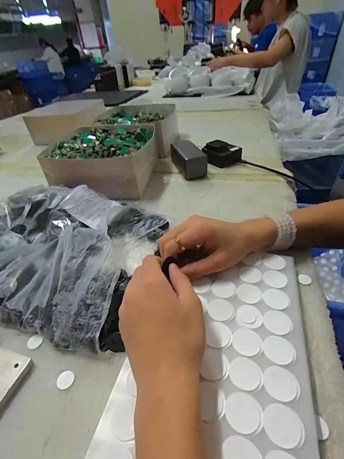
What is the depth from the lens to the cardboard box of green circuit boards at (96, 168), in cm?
56.1
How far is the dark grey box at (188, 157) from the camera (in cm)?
57.9
